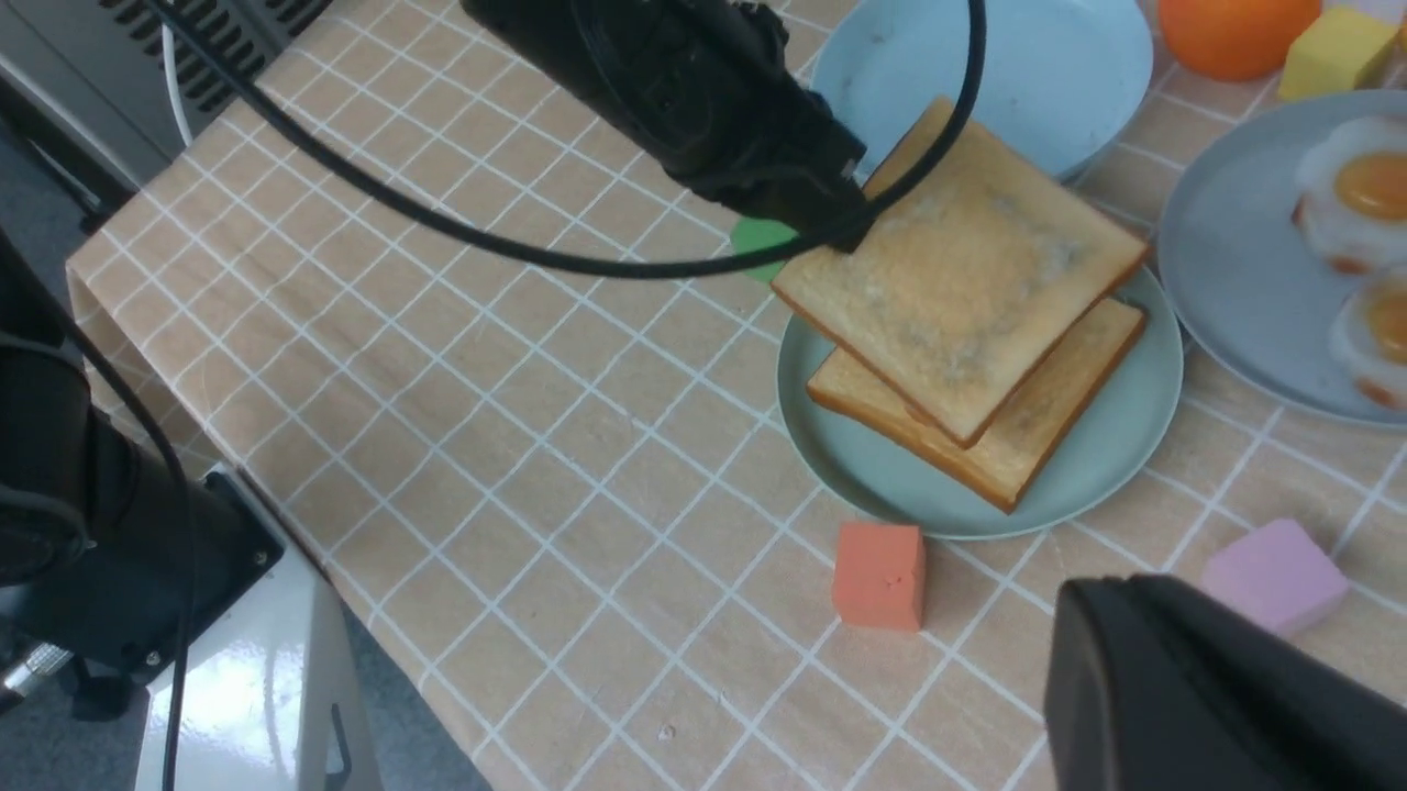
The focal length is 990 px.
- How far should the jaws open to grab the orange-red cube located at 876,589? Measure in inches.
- Approx. 1.5 inches.
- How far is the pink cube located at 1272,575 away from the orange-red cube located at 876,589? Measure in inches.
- Approx. 5.9 inches.
